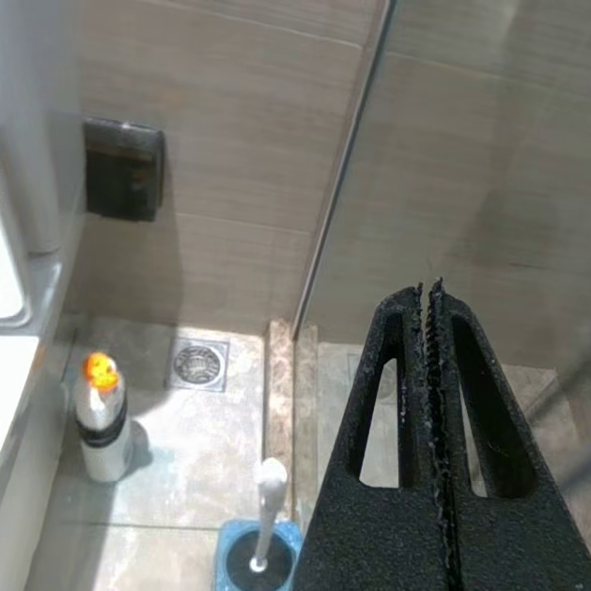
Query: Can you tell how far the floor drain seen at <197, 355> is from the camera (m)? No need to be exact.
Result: Estimated at 1.07 m.
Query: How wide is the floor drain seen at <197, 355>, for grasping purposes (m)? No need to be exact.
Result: It's about 0.09 m across.
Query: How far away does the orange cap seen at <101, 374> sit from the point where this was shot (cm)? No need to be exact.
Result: I'd say 71 cm.
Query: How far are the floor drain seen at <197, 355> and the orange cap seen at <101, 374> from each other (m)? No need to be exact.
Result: About 0.36 m apart.
